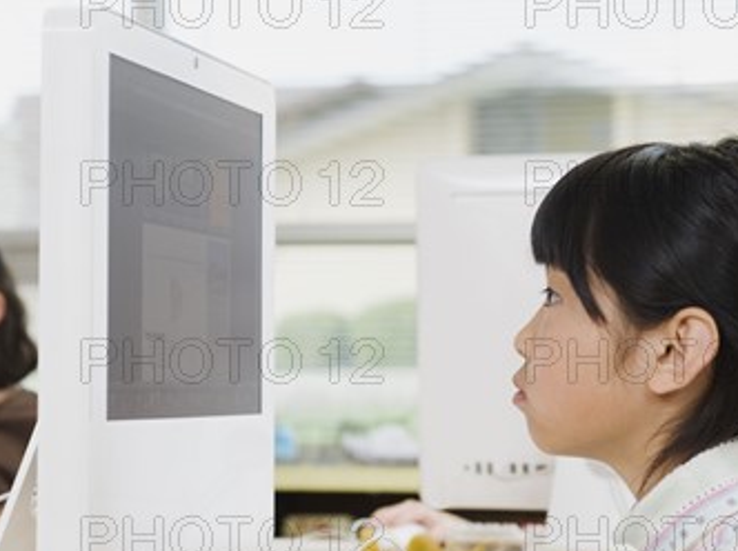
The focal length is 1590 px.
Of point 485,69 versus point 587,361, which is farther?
point 485,69

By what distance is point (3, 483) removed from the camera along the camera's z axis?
3.05 metres

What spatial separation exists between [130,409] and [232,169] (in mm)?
314

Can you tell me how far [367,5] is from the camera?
398 centimetres

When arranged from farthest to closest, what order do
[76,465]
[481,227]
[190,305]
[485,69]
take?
[485,69] → [481,227] → [190,305] → [76,465]

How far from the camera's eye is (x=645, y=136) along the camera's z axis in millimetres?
3893

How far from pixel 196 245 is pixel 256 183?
161mm

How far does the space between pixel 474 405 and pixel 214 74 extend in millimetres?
654

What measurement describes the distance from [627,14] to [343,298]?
38.6 inches

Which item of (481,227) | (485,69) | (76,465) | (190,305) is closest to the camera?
(76,465)

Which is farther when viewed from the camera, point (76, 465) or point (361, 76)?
point (361, 76)

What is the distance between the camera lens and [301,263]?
399cm

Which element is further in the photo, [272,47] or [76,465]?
[272,47]

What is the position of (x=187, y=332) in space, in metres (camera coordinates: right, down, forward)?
(-0.15, 0.05, 1.34)

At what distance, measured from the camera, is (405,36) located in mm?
3963

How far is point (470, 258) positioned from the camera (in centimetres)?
190

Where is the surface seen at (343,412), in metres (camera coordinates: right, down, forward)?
(-0.06, 0.34, 3.91)

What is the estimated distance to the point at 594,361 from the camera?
1.20 m

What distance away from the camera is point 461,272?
1902 millimetres

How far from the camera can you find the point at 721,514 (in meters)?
1.08

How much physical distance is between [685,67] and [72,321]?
295cm

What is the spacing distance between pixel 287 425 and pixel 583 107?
106cm

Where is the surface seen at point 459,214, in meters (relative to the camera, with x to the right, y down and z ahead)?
(0.11, -0.07, 1.90)
